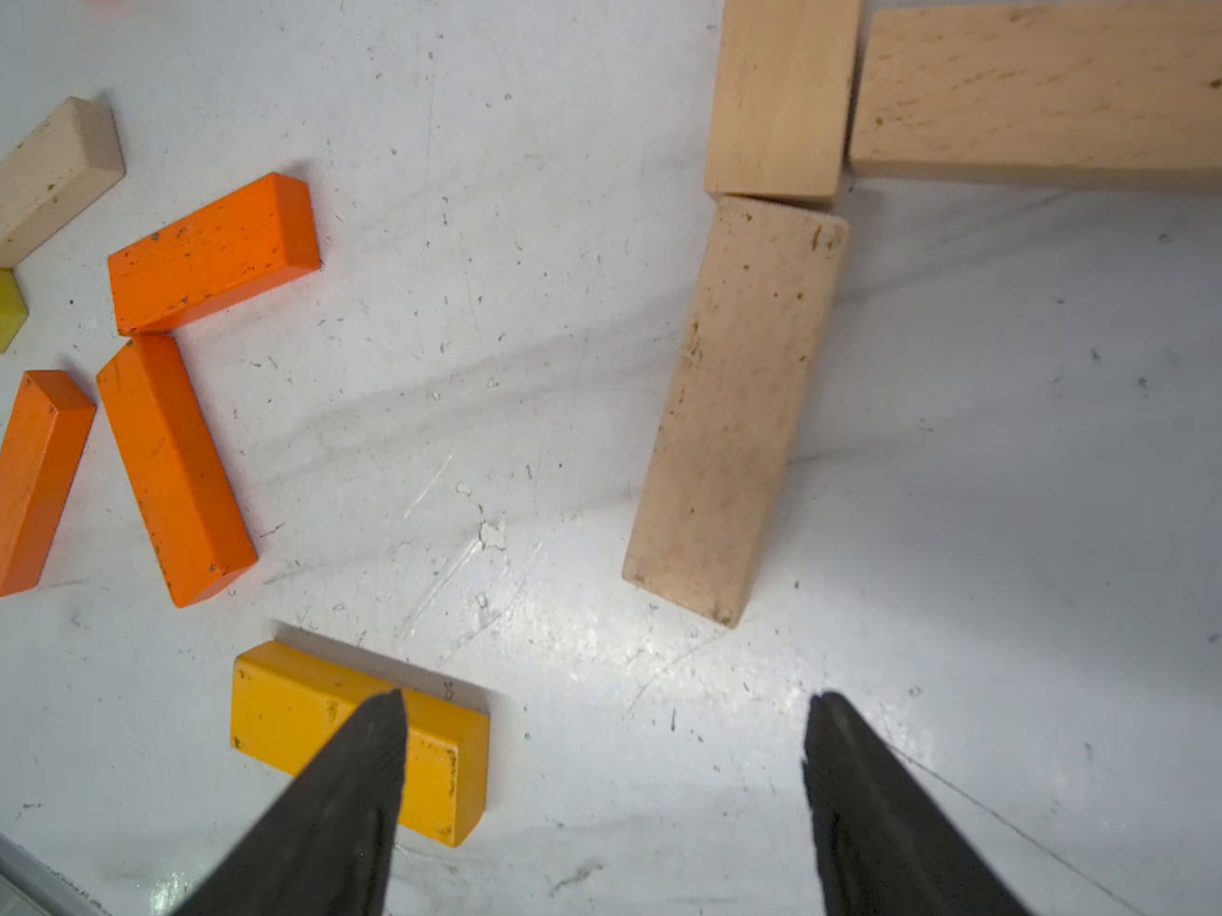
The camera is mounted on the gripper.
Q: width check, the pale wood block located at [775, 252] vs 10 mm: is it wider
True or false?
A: True.
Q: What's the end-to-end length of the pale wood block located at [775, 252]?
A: ~8.8 cm.
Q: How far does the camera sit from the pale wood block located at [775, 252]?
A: ~13.9 cm.
